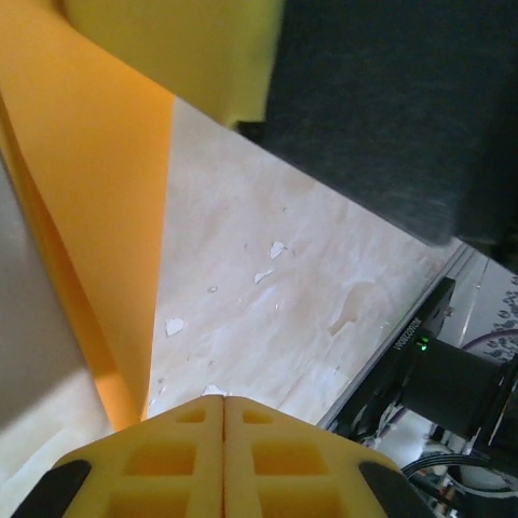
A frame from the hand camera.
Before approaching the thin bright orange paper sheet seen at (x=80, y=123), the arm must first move 2.6 cm left and 6.1 cm up.
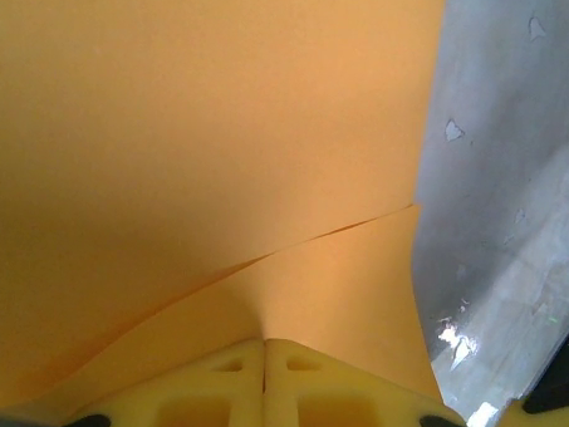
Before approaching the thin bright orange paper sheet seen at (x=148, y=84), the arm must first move 1.5 cm left and 5.6 cm up.
